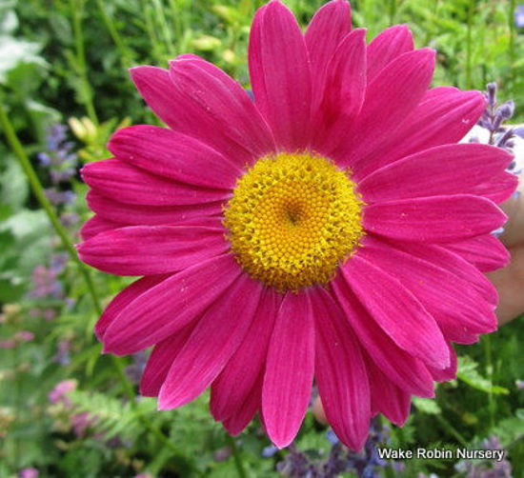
Question: The flower disc florets: how wide? A rough figure will do. Reply in plain English.
Answer: The true width of the flower disc florets is 2 cm.

Question: How long is the magenta petal at (340,371) in actual size? A rough figure will do. Reply in plain English.
Answer: Physically, the magenta petal at (340,371) is about 2 cm in length.

Question: How far does the camera sit from the flower disc florets? A rough figure will do. Reply in plain English.
Answer: From where the picture was taken, the flower disc florets is about 14 cm away.

